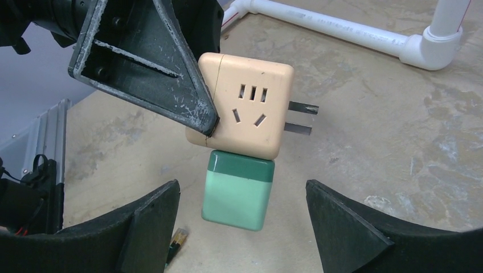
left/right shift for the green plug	left 0.4 cm
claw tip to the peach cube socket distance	4.4 cm
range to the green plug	14.5 cm
